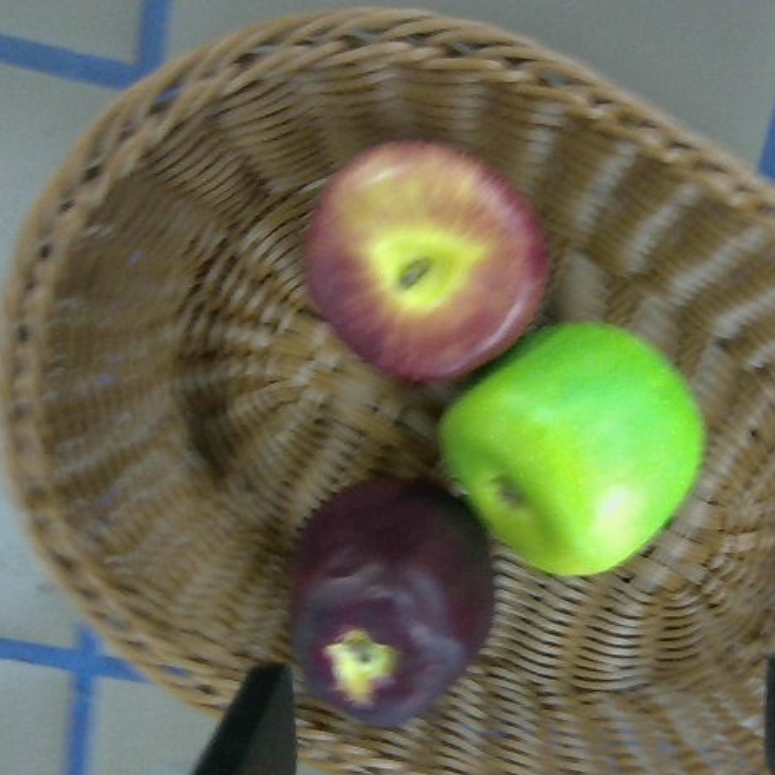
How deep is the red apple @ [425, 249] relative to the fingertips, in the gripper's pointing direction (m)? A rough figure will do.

0.07 metres

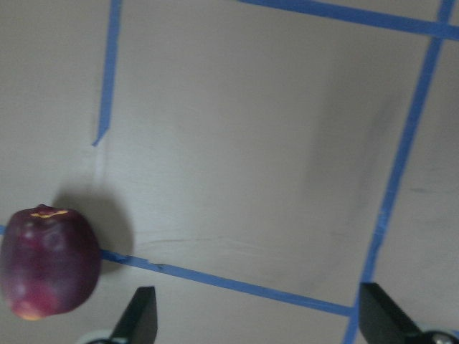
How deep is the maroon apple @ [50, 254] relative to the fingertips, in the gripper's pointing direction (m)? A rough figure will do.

0.11 metres

